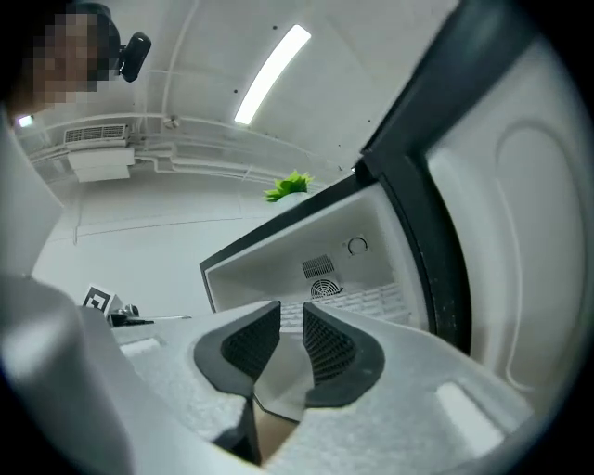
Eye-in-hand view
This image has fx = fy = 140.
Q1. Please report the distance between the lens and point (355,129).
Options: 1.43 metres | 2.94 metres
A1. 2.94 metres

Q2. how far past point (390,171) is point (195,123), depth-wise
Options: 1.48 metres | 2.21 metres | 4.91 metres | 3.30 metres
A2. 1.48 metres

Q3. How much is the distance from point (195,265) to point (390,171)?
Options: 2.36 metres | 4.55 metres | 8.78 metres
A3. 2.36 metres

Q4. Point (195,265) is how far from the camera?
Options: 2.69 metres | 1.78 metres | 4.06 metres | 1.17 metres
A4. 1.78 metres

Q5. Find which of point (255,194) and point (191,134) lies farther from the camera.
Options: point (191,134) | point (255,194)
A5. point (255,194)

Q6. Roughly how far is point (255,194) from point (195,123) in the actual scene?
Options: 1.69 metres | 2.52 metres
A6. 1.69 metres

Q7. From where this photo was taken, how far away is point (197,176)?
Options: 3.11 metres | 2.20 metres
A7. 2.20 metres

